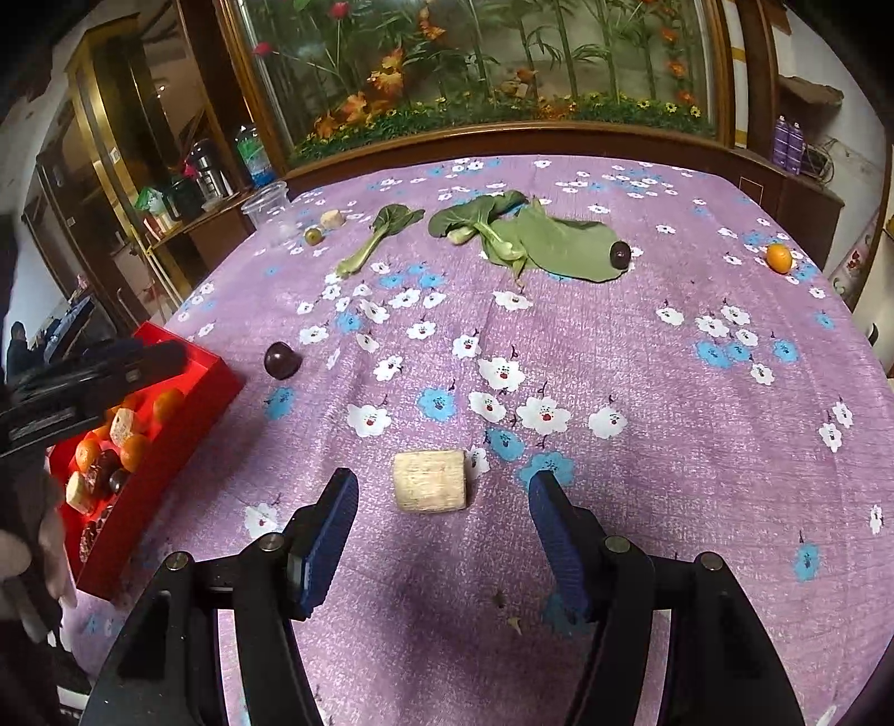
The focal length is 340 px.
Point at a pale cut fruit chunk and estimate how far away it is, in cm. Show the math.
Pixel: (429, 481)
Edge pixels: (394, 483), (464, 480)
Span in the image = sqrt((464 - 394)^2 + (483 - 480)^2) = 70 px
True span: about 3.0 cm
Distance = focal length * true span / span in the image = 340 * 3.0 / 70 = 14.6 cm
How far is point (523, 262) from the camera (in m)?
0.260
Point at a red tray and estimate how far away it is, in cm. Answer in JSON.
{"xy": [185, 414], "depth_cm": 20.0}
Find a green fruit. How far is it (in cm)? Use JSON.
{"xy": [314, 236], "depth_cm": 39.3}
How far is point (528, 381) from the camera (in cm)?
19.0
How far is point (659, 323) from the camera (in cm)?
19.9
